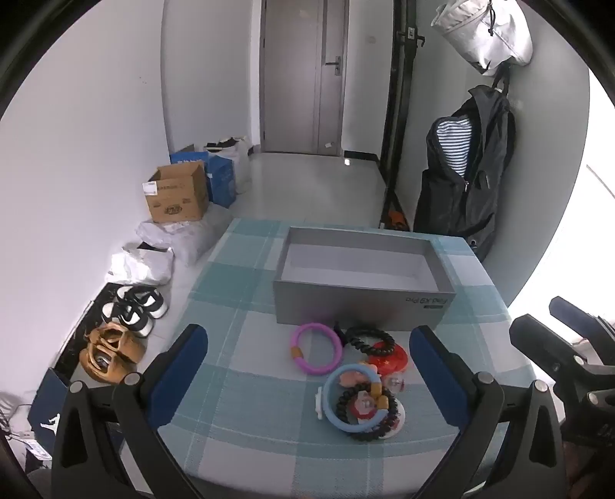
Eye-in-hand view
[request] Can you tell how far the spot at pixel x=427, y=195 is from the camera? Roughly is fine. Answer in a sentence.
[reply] Its depth is about 506 mm.
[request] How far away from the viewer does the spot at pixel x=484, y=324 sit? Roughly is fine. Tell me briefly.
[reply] Around 239 mm.
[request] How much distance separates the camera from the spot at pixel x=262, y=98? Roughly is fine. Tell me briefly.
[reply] About 1958 mm from the camera.
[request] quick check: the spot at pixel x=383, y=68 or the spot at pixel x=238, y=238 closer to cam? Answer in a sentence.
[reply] I'd say the spot at pixel x=238, y=238.
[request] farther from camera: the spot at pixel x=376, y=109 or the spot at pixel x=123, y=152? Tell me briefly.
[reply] The spot at pixel x=376, y=109.
